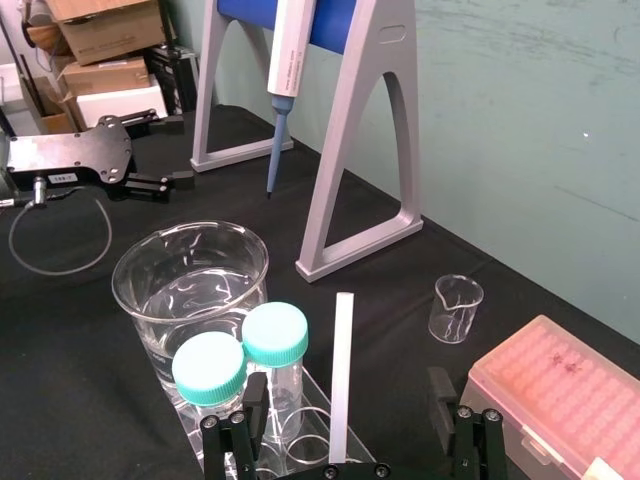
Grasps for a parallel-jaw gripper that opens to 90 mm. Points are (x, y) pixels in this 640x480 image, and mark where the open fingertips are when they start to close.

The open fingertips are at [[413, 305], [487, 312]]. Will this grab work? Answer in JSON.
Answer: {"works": true}

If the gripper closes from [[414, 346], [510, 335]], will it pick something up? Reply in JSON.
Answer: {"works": false, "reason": "slips"}

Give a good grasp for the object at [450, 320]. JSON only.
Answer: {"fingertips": [[418, 303], [485, 326]]}

